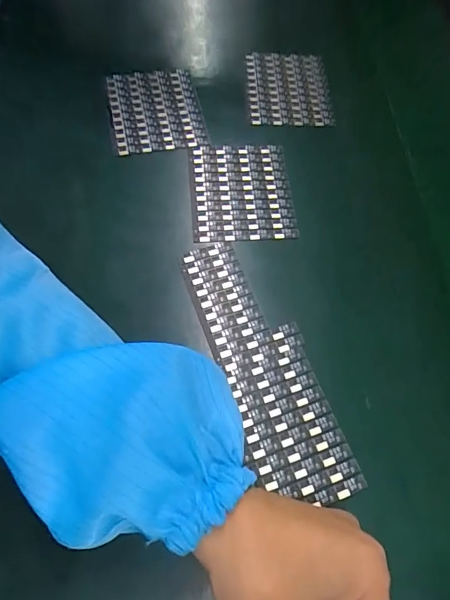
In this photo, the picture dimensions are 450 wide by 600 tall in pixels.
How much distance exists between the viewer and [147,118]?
0.40 metres

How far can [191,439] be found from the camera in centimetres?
19.9

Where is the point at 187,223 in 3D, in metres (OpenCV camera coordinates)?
(-0.030, -0.061, 0.346)

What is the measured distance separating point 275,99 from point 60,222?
23.9 cm

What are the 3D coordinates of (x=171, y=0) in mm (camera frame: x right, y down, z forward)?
(-57, -323, 475)

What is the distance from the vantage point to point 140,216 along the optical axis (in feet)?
1.13

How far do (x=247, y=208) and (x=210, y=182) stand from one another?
0.130ft

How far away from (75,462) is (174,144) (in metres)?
0.29

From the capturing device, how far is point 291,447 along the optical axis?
27.2cm

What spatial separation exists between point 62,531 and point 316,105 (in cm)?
40.4

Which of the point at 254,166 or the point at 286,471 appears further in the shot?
the point at 254,166

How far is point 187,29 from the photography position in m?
0.48

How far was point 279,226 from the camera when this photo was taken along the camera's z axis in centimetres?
35.0

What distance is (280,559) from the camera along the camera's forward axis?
0.592 ft

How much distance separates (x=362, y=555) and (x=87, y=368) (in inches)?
6.02

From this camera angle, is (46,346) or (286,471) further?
(286,471)

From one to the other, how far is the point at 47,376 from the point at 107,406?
34mm

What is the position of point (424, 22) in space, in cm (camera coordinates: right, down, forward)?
(26.0, -36.0, 56.0)

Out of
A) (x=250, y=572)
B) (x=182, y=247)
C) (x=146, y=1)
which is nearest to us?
(x=250, y=572)

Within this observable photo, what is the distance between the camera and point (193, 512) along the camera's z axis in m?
0.18

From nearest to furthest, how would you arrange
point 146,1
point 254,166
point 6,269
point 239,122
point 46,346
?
1. point 46,346
2. point 6,269
3. point 254,166
4. point 239,122
5. point 146,1

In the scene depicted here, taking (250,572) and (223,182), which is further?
(223,182)

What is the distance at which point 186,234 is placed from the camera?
34.1 cm
